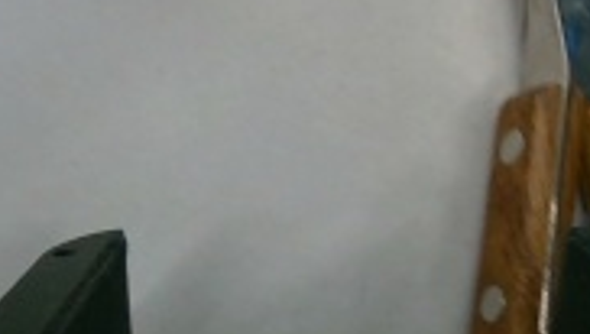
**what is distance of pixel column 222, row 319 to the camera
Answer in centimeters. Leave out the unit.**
12.0

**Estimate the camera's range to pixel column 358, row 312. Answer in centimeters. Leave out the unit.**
12.2

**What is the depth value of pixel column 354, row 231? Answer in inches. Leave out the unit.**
4.9

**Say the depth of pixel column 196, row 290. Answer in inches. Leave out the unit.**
4.8

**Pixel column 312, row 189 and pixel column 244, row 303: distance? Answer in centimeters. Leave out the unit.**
2.3

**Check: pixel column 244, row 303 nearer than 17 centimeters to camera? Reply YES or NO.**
YES

